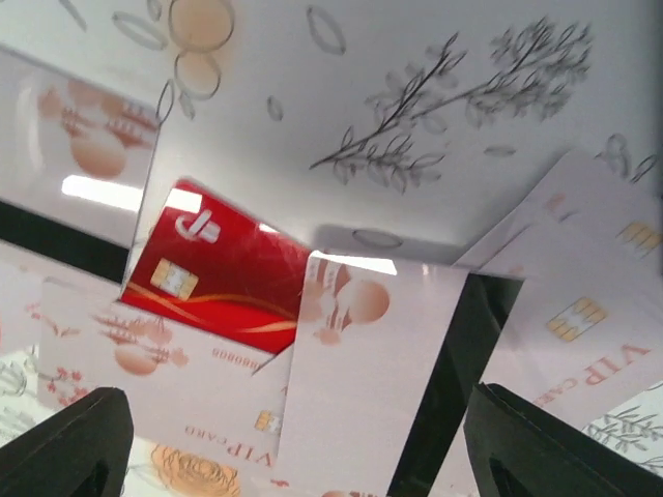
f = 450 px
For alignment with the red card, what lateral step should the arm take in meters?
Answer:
About 0.022 meters to the left, I think.
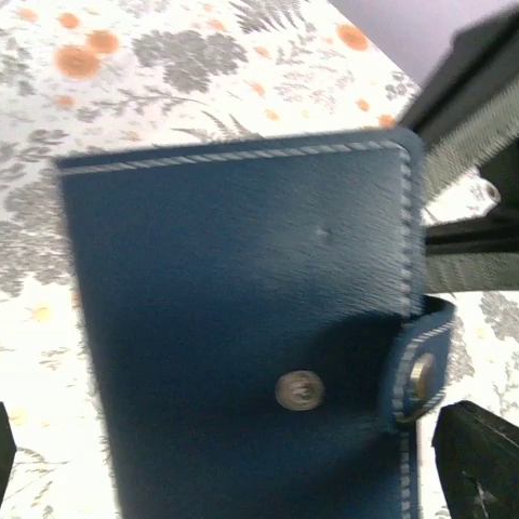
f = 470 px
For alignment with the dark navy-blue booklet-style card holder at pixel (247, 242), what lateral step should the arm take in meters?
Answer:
About 0.004 meters to the right, I think.
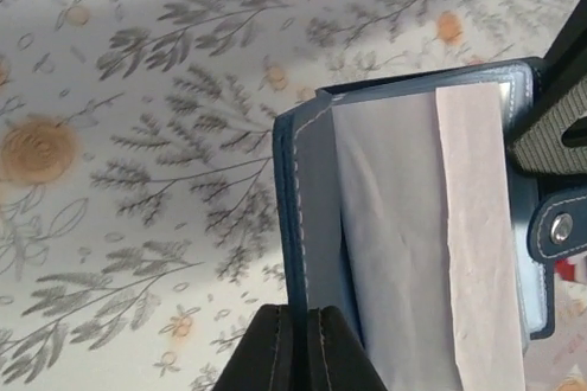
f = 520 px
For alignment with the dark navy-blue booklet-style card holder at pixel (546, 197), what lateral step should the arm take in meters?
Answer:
About 0.073 meters to the right, I think.
